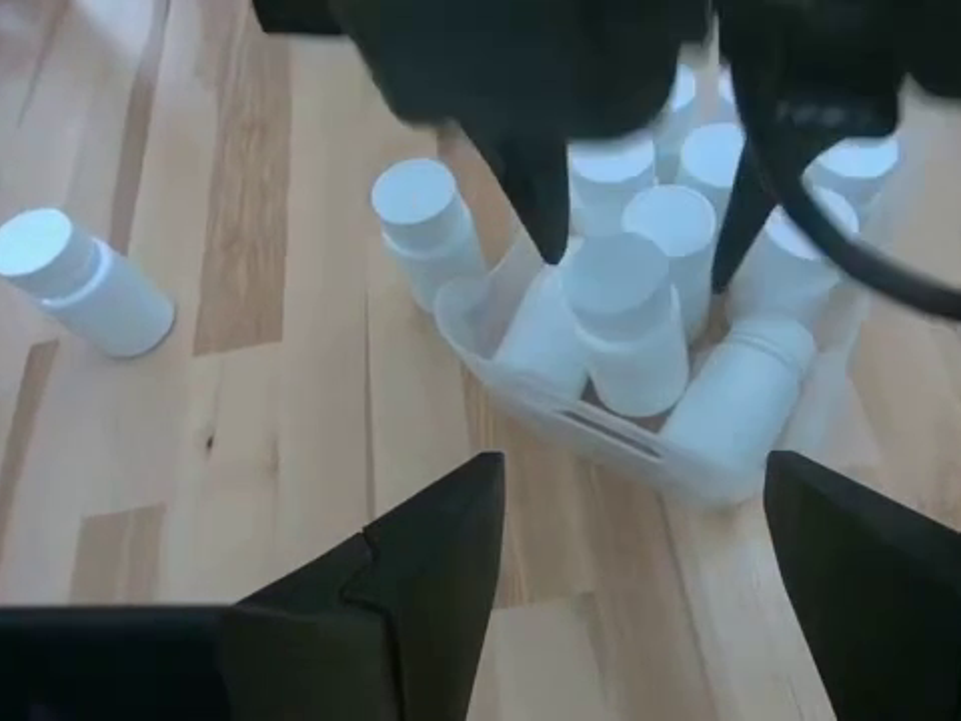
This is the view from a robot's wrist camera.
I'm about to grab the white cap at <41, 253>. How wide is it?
Maybe 4.0 cm.
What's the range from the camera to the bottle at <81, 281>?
About 28.1 cm.
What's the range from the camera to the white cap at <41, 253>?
Its depth is about 26.9 cm.
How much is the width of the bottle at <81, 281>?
About 3.8 cm, judging by the image.
